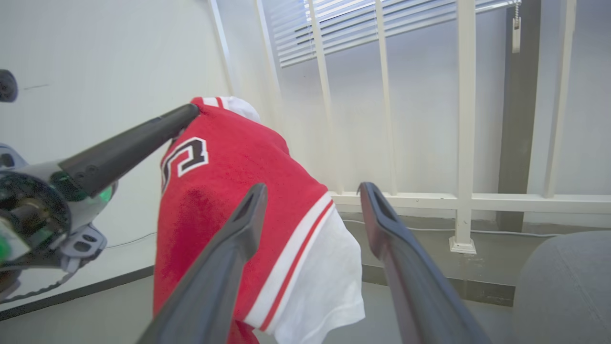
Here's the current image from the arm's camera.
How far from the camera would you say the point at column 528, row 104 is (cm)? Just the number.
68.4

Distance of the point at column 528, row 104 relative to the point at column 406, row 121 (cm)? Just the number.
36.4

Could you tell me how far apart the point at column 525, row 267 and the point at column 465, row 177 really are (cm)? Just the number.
29.3

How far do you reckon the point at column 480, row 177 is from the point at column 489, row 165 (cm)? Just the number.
5.2

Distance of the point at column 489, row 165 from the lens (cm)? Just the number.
84.0

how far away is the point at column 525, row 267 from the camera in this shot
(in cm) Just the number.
42.6

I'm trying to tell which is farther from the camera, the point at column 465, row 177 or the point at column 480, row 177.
point at column 480, row 177

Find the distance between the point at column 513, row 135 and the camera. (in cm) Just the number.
73.0

